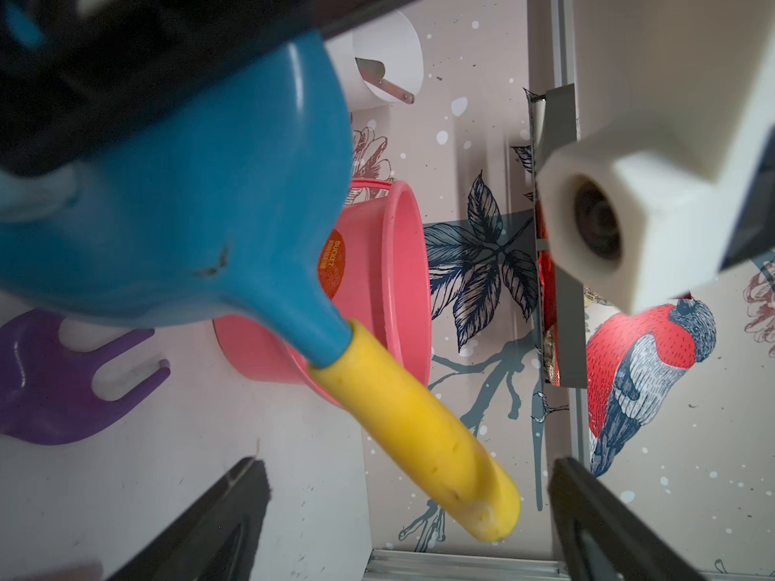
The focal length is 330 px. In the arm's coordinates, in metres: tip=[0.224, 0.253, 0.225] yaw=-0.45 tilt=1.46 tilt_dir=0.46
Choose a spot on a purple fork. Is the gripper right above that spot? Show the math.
Purple fork: pixel (36, 400)
Where the gripper would land: (412, 472)
Offset right in the image: about 0.028 m (as if seen from straight overhead; perspective puts the point's pixel left of the landing spot)
Offset up in the image: about 0.026 m
Image right, in the arm's axes = (cos(yaw), sin(yaw)) = (cos(-0.45), sin(-0.45)) = (0.900, -0.435)
Image up, in the arm's axes = (-sin(yaw), cos(yaw)) = (0.435, 0.900)
Move = offset right * image right + offset up * image up = 0.028 * (0.900, -0.435) + 0.026 * (0.435, 0.900) = (0.037, 0.011) m
New position = tip + move = (0.224, 0.253) + (0.037, 0.011) = (0.261, 0.264) m
Length of the move = sqrt(0.037^2 + 0.011^2) = 0.039 m
Lined up (within 0.02 m)? 0.039 >= 0.02, so no
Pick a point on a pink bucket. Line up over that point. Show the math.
Pink bucket: pixel (375, 259)
Where the gripper would land: (412, 472)
Offset right in the image: about 0.109 m (as if seen from straight overhead; perspective puts the point's pixel left of the landing spot)
Offset up in the image: about 0.134 m
Image right, in the arm's axes = (cos(yaw), sin(yaw)) = (cos(-0.45), sin(-0.45)) = (0.900, -0.435)
Image up, in the arm's axes = (-sin(yaw), cos(yaw)) = (0.435, 0.900)
Move = offset right * image right + offset up * image up = 0.109 * (0.900, -0.435) + 0.134 * (0.435, 0.900) = (0.156, 0.073) m
New position = tip + move = (0.224, 0.253) + (0.156, 0.073) = (0.380, 0.326) m
Length of the move = sqrt(0.156^2 + 0.073^2) = 0.172 m
Already lined up (within 0.02 m)? 0.172 >= 0.02, so no
